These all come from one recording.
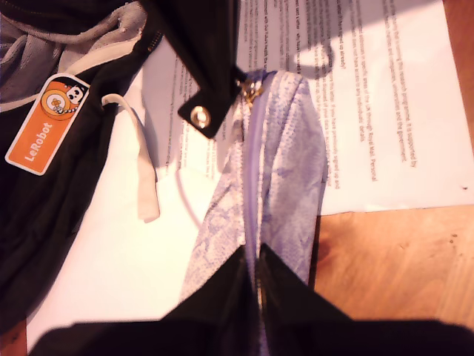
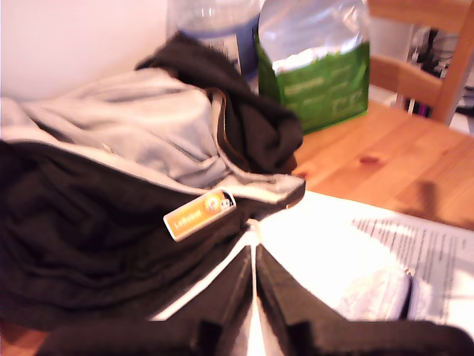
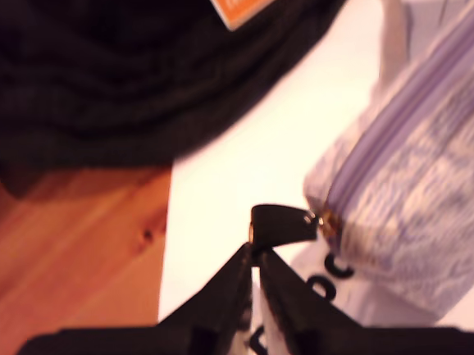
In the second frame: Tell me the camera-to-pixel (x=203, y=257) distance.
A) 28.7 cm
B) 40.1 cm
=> B
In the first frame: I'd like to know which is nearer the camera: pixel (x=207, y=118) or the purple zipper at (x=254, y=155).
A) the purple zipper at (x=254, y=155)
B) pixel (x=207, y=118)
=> A
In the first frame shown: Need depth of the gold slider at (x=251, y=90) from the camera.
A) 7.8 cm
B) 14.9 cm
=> B
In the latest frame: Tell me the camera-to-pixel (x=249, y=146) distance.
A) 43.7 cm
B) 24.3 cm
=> B
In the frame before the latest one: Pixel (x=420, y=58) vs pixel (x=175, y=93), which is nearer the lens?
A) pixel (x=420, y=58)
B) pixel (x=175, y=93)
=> B
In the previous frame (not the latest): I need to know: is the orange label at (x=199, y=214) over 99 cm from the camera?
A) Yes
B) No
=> B
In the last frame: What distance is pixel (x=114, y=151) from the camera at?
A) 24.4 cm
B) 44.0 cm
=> A
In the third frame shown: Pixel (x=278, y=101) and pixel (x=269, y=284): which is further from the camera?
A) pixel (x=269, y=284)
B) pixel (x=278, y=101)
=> B
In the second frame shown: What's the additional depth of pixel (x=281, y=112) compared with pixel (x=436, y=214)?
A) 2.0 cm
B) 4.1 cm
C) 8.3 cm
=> C
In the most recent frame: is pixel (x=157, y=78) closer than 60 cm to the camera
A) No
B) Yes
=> B
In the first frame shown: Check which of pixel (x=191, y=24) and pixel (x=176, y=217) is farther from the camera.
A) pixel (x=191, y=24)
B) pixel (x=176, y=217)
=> B
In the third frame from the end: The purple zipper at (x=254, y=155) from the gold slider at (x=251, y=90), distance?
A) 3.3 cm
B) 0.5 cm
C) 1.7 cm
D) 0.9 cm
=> A
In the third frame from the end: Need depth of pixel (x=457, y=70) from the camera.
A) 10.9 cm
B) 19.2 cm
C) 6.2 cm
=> B
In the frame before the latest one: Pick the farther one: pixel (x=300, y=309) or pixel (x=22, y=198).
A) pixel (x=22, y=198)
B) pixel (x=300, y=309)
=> A
